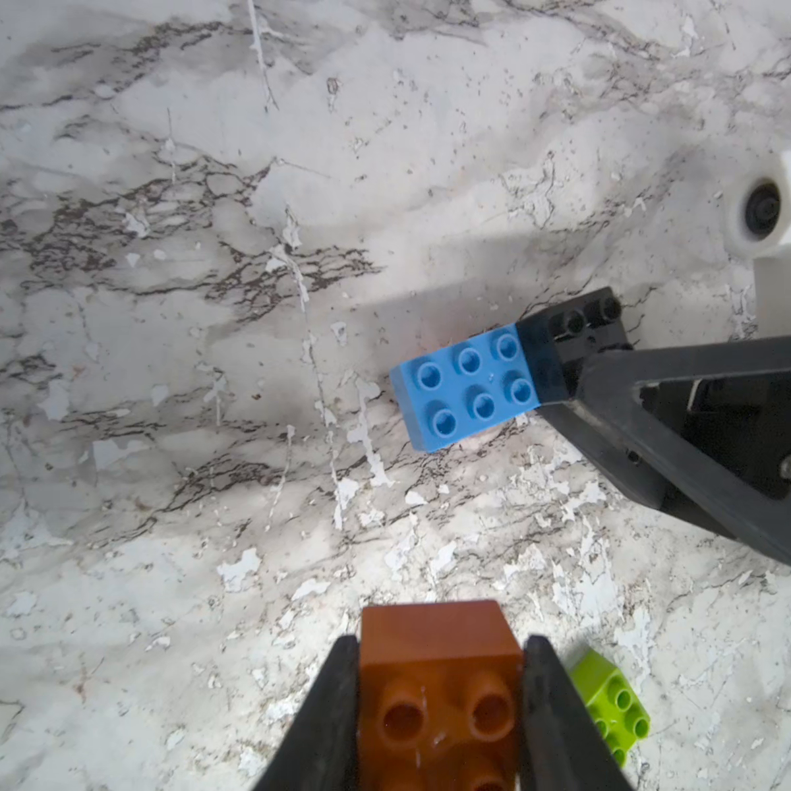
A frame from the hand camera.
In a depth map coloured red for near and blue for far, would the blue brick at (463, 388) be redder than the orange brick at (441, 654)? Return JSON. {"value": "no"}
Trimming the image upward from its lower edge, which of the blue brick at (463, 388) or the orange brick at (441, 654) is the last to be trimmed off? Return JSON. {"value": "the blue brick"}
